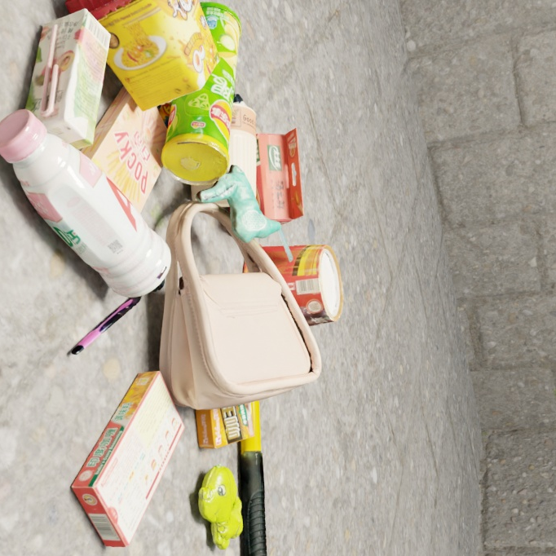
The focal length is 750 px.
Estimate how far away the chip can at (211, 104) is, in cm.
83.0
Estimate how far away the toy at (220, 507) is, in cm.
85.8
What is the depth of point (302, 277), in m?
1.006
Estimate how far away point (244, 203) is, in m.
0.827
